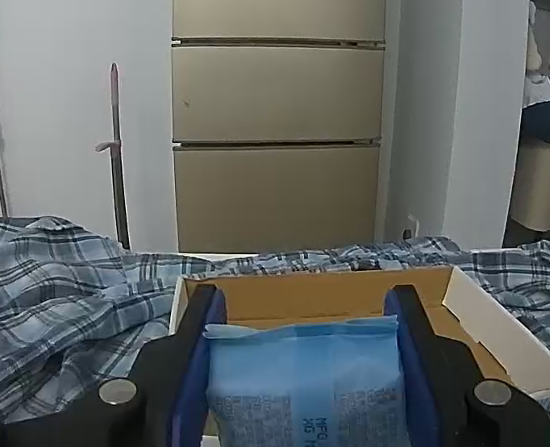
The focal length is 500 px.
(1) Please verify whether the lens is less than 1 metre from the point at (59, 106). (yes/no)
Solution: No
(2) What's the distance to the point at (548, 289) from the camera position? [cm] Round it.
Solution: 41 centimetres
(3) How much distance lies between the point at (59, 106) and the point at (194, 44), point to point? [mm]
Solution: 728 millimetres
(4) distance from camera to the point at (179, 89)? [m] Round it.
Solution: 1.12 metres
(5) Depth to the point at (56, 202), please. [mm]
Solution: 1670 millimetres
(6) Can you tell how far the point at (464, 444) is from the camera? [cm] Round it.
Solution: 7 centimetres
